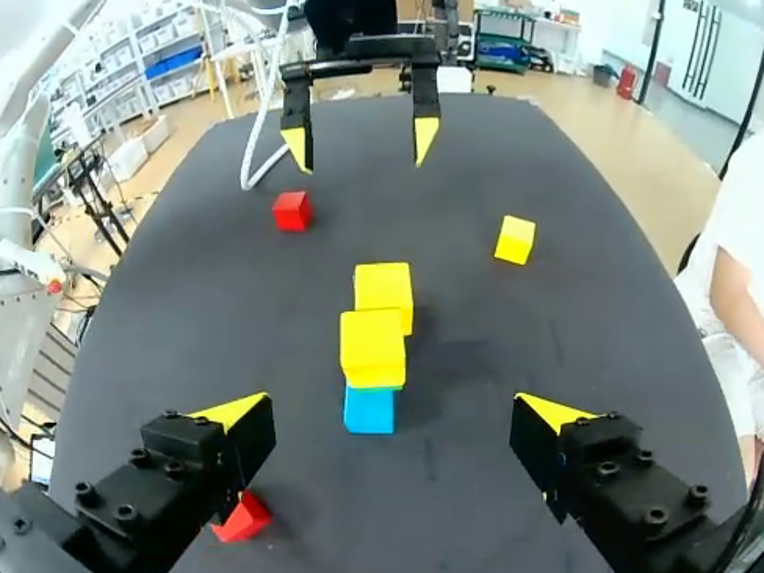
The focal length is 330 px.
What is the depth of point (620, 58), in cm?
298.8
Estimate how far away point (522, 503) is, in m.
0.172
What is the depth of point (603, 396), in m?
0.215
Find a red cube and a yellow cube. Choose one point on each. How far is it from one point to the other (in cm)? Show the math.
Red cube: pixel (291, 209), depth ~ 31.5 cm
Yellow cube: pixel (382, 285), depth ~ 17.4 cm
Gap in the image plane ~ 12.7 cm
Depth gap = 31.5 - 17.4 = 14.1 cm
Total distance = sqrt(gap in the image plane**2 + depth gap**2) = sqrt(12.7**2 + 14.1**2) = 19.0 cm
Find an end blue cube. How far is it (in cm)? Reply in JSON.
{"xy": [368, 407], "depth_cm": 19.2}
